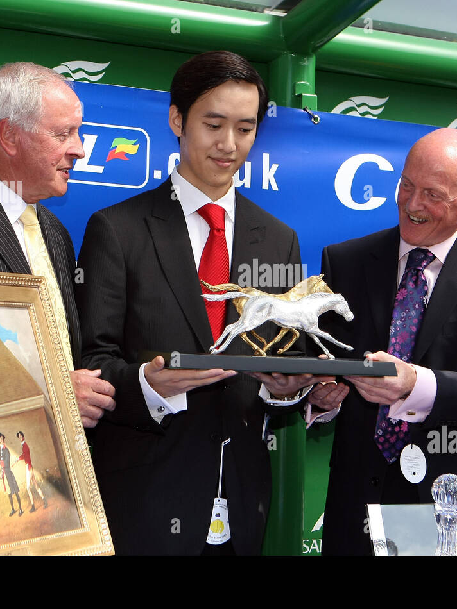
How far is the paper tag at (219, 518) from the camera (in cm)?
223.0
